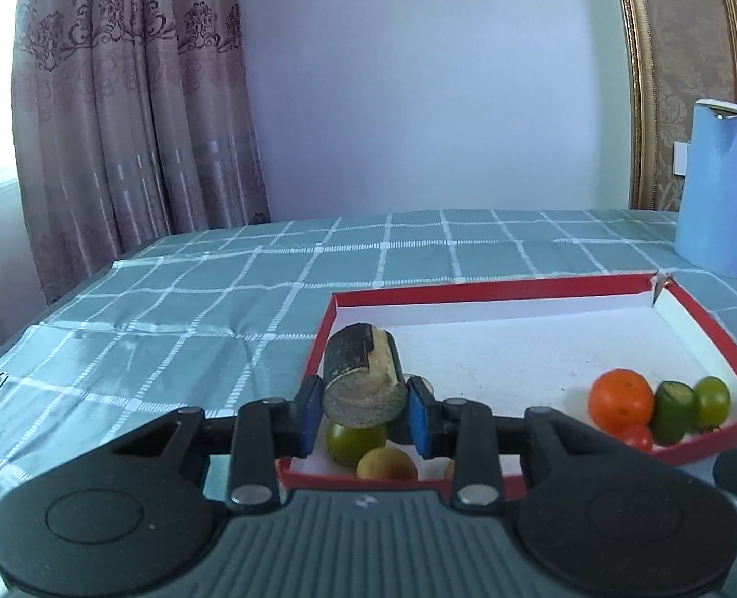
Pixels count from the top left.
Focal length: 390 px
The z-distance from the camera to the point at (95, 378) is 0.29 m.
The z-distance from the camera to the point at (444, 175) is 1.11 m.
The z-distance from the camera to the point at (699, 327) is 0.24 m.
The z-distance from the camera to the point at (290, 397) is 0.26 m.
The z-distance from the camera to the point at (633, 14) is 0.59 m.
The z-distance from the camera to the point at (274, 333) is 0.34 m.
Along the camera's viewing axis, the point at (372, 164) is 1.17 m out.
